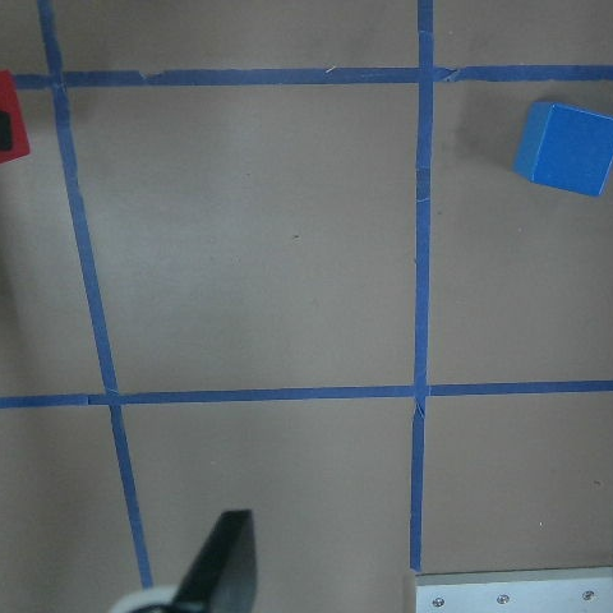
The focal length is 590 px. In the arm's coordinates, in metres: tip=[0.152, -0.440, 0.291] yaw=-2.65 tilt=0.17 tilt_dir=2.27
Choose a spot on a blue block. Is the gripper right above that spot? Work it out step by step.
Blue block: at (570, 143)
Where the gripper would land: (388, 273)
Error right in the picture: about 0.113 m
Error up in the picture: about 0.093 m
Picture right, in the arm's axes = (cos(yaw), sin(yaw)) = (cos(-2.65), sin(-2.65)) = (-0.882, -0.472)
Picture up, in the arm's axes = (-sin(yaw), cos(yaw)) = (0.472, -0.882)
Move = error right * picture right + error up * picture up = 0.113 * (-0.882, -0.472) + 0.093 * (0.472, -0.882) = (-0.056, -0.135) m
Goal = tip + move = (0.152, -0.440) + (-0.056, -0.135) = (0.096, -0.575) m
Length of the move = sqrt((-0.056)^2 + (-0.135)^2) = 0.146 m
Lined up (within 0.02 m)? 0.146 >= 0.02, so no
